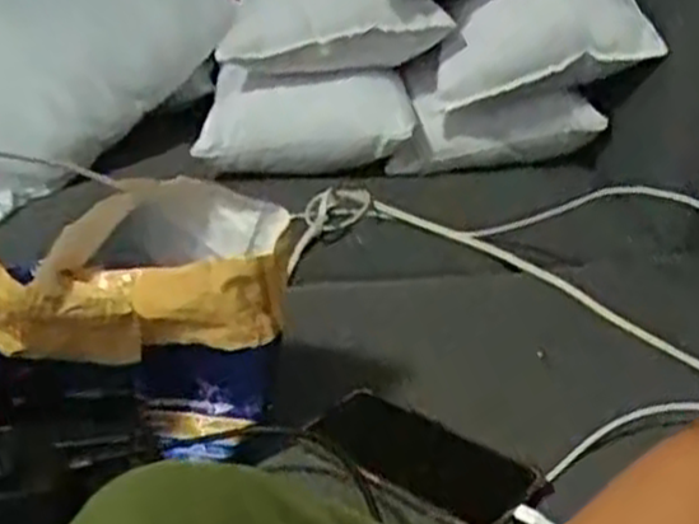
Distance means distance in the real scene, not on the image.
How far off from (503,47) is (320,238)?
307 millimetres

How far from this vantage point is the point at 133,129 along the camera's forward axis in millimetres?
1248

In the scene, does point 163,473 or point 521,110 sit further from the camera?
point 521,110

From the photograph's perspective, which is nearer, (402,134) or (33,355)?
(33,355)

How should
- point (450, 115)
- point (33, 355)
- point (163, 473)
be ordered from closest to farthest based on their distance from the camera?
point (163, 473) → point (33, 355) → point (450, 115)

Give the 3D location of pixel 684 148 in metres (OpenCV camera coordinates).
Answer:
(0.345, -0.117, 0.993)

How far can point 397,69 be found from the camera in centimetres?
114.0

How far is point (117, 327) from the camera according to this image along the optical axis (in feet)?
2.07

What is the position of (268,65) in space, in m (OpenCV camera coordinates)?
(-0.091, -0.219, 1.067)

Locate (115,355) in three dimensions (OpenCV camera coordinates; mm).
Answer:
(-160, 64, 656)

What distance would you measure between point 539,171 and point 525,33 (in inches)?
7.10

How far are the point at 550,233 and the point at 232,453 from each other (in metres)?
0.48

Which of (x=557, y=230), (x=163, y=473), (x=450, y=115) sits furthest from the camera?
(x=450, y=115)

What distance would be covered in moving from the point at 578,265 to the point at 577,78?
0.24 meters

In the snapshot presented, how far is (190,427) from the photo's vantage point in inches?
26.54

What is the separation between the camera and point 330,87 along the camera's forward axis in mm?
1116

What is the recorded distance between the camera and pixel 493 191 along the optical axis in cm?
117.1

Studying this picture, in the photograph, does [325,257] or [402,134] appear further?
[402,134]

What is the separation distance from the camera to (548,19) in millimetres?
1068

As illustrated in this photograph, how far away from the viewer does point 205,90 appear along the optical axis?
49.91 inches

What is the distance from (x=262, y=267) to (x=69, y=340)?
13.4 centimetres

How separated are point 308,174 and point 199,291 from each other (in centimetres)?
60.9

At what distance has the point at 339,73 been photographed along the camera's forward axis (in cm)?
111.1
